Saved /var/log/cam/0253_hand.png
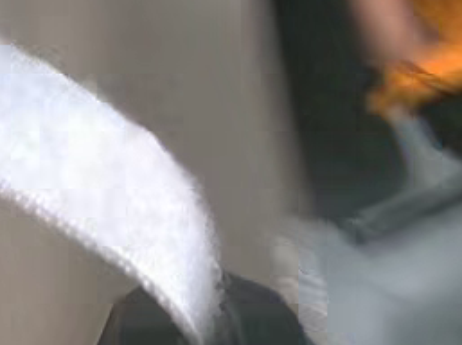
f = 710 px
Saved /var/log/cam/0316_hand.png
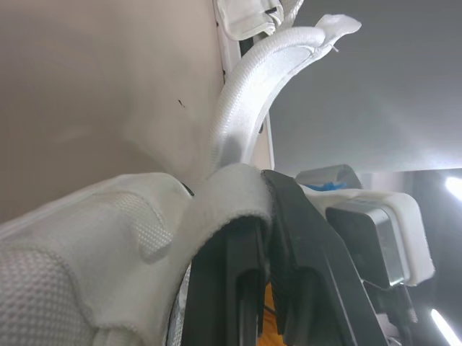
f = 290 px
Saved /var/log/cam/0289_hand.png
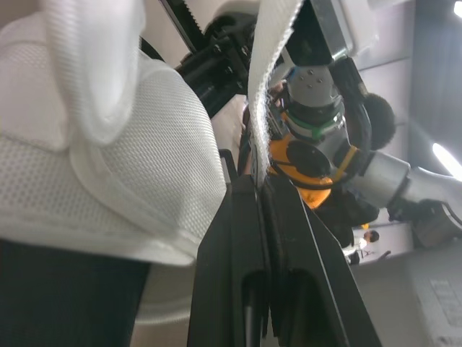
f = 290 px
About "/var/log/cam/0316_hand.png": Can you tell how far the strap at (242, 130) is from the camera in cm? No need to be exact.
Somewhere near 10 centimetres.
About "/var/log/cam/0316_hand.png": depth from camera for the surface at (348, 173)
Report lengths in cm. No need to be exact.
The camera is 24 centimetres from the surface at (348, 173).
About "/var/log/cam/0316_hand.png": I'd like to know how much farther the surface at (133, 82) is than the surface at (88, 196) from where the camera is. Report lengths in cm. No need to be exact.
Depth difference is 6 centimetres.
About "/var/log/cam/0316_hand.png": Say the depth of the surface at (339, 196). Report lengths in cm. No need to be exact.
17 centimetres.
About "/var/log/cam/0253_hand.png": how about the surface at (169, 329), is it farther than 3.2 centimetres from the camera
yep
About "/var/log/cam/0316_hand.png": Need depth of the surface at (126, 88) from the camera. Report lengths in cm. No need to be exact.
Looks like 14 centimetres.
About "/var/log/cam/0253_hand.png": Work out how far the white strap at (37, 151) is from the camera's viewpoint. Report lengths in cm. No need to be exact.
I'd say 7 centimetres.
